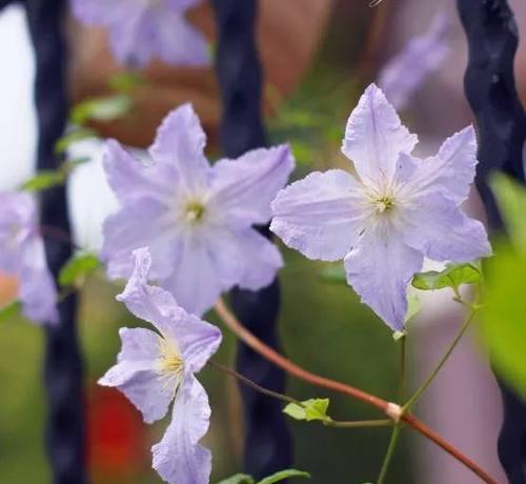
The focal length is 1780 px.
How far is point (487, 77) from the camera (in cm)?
60.1
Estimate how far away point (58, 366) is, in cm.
82.0
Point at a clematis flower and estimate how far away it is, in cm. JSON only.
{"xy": [384, 208], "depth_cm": 59.4}
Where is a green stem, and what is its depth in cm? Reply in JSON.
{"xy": [442, 360], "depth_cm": 59.1}
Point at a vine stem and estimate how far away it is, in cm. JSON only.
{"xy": [297, 402], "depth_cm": 61.6}
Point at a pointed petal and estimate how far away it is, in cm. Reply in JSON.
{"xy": [169, 316], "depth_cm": 59.9}
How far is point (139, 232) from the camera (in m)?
0.72
